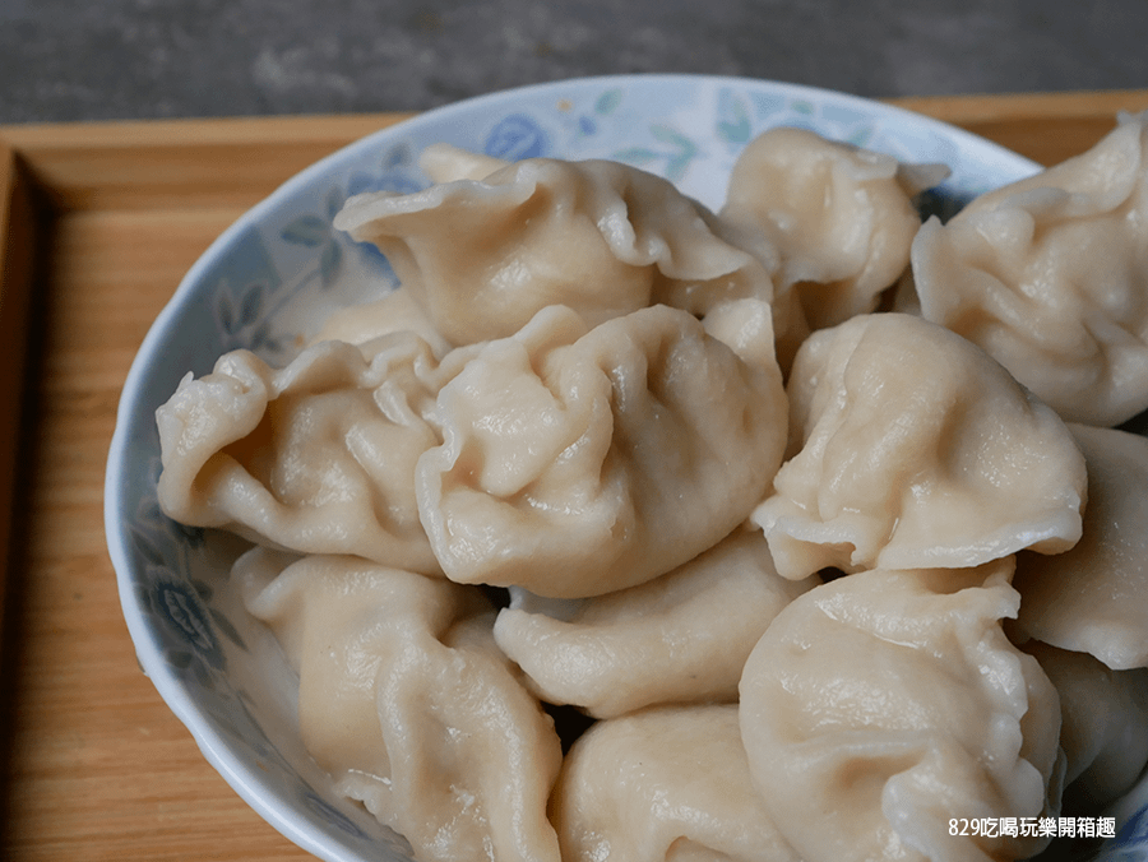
| the dumpling at pixel (552,246) real-world length | 6.7 centimetres. |
| the dumpling at pixel (552,246) depth estimate | 26.2 centimetres. |
